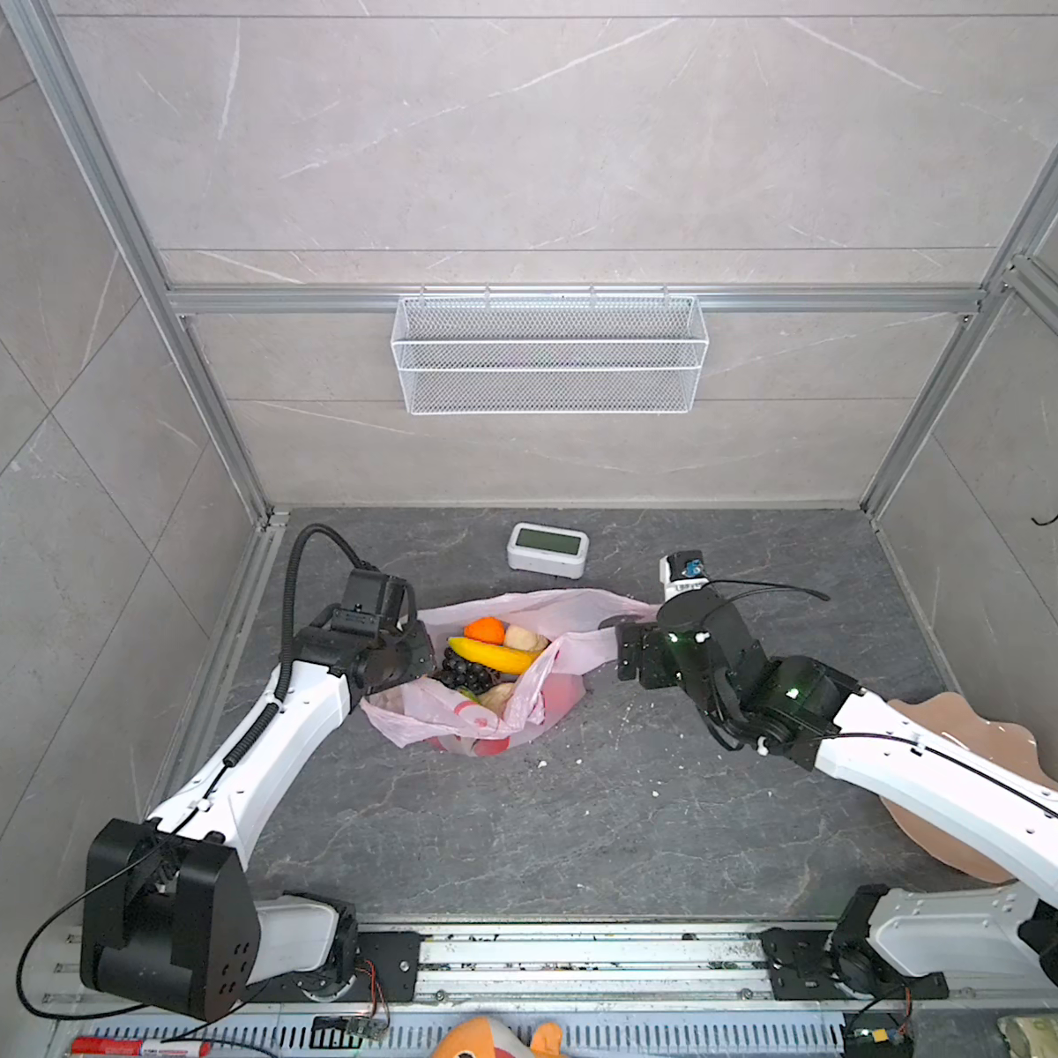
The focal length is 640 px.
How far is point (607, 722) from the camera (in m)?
0.956
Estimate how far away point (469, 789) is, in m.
0.887
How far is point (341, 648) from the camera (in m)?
0.592
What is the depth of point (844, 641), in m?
1.044
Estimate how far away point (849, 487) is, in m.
1.251
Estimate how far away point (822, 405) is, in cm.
110.2
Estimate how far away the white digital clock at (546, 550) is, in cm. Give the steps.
Endpoints: (506, 543), (585, 557)
True span ~ 13.9 cm
Span in the image = sqrt((585 - 506)**2 + (557 - 543)**2) = 80 px
Distance from the camera = focal length * true span / span in the image = 640 * 13.9 / 80 = 111.2 cm
